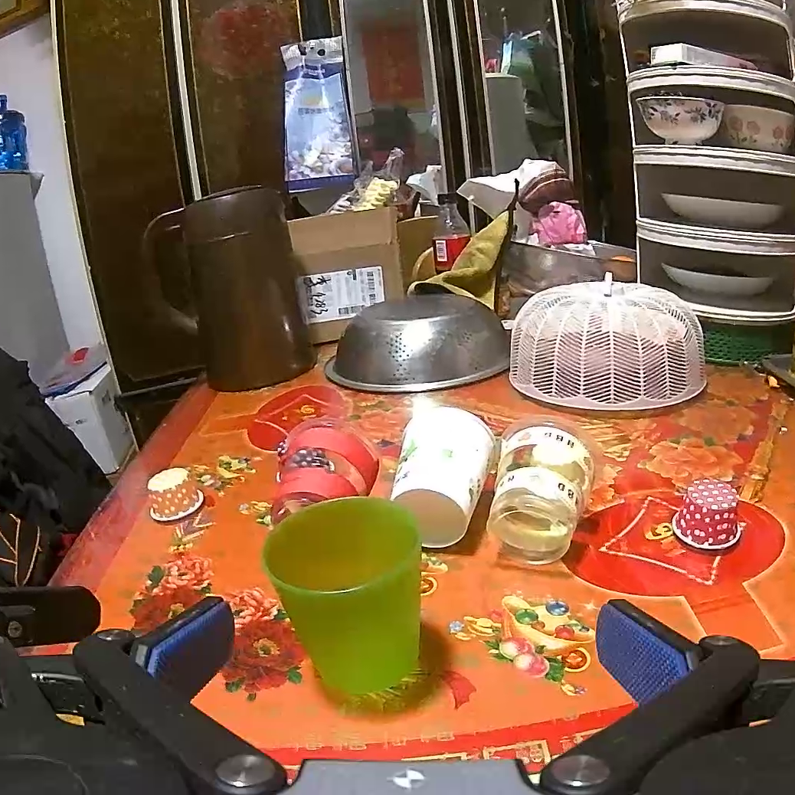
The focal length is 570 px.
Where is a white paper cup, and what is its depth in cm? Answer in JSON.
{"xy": [446, 445], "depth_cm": 37.7}
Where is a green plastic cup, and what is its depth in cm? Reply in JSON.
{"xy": [340, 563], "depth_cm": 28.8}
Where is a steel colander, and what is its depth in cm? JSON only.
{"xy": [421, 341], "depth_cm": 65.3}
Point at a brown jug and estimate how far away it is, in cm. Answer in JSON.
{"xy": [251, 328], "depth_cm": 69.2}
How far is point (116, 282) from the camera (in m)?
1.196
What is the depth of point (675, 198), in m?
0.609
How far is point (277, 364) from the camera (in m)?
0.722
